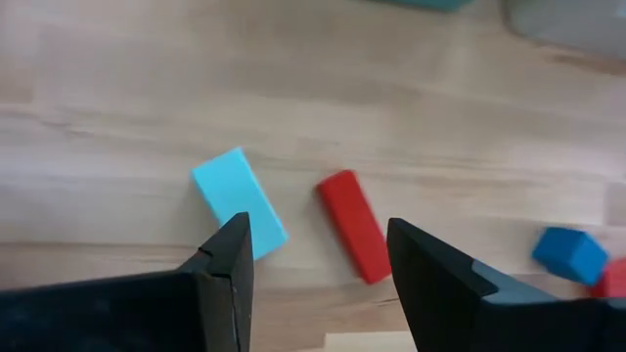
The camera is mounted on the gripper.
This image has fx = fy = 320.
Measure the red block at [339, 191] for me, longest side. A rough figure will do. 8 cm.
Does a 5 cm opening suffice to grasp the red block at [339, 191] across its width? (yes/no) Yes.
